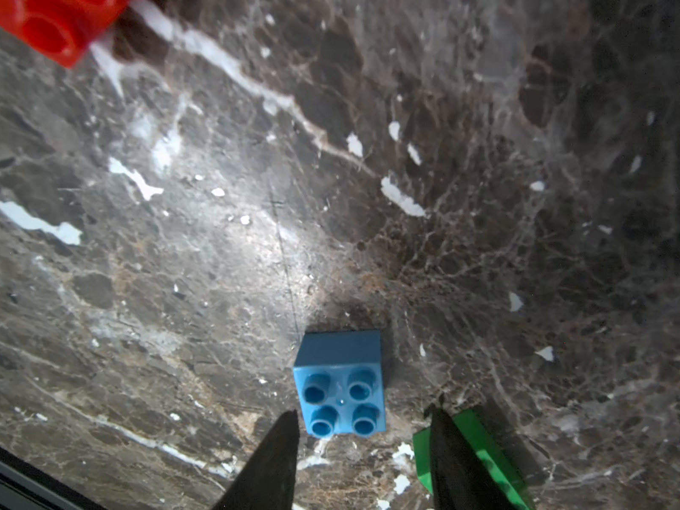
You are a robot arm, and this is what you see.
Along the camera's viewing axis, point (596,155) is 0.086 m out.
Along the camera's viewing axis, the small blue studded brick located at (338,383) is 0.103 m out.
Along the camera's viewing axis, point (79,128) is 0.101 m out.
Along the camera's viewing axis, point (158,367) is 0.136 m out.
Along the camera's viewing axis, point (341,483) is 0.154 m out.
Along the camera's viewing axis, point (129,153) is 0.102 m out.
